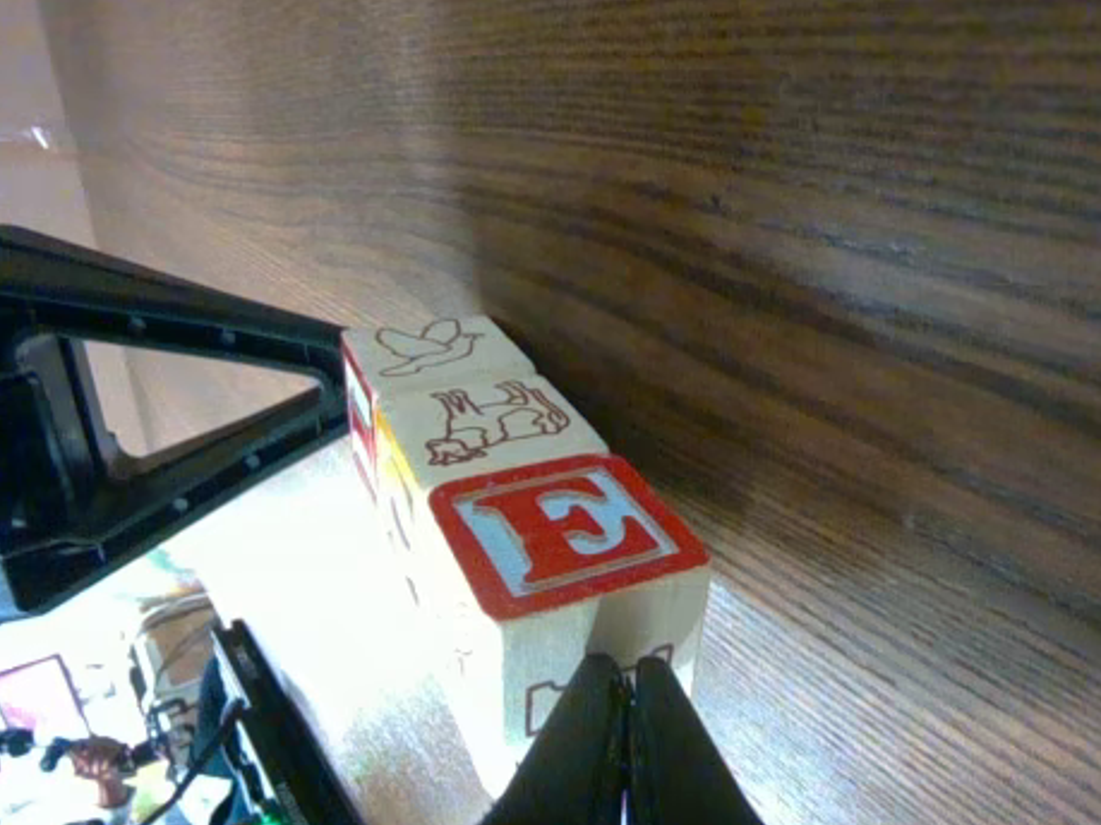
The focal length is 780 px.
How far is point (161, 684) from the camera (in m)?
1.919
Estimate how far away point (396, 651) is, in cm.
27.6
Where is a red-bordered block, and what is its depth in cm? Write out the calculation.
Position in the image: (564, 533)
Endpoints: (456, 557), (660, 502)
Size in pixels = √((660 - 456)² + (557 - 502)²) = 211 px
Real size ≈ 2.8 cm
Depth = focal length × real size / size in pixels = 780 × 2.8 / 211 = 10.4 cm
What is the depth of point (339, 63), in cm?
19.9
